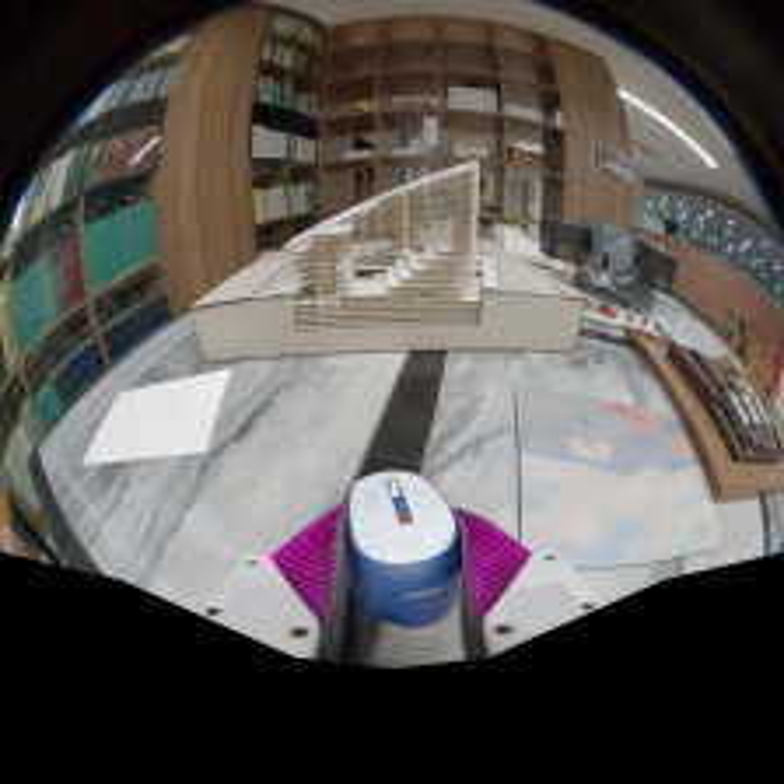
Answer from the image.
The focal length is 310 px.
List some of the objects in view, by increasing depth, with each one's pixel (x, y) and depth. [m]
1. white paper sheet: [176, 418], 0.279 m
2. white architectural model: [407, 253], 0.406 m
3. black computer monitor: [561, 239], 0.558 m

